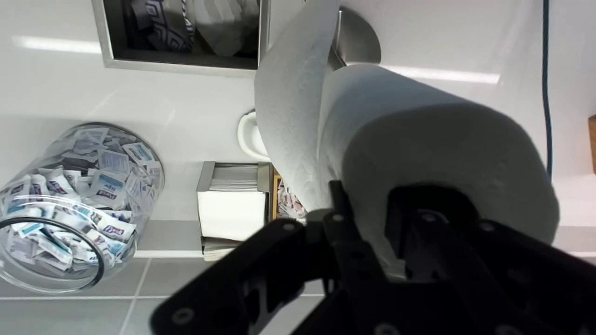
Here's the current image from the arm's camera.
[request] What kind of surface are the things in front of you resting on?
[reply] They are on a glossy white surface that reflects the light.
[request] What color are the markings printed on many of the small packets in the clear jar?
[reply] Mostly blue
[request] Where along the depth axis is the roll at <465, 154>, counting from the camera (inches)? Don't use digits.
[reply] Five inches.
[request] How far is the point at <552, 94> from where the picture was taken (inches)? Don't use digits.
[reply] Twenty-eight inches.
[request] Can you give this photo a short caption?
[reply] A black gripper at a white paper roll, near a clear jar full of small packets.
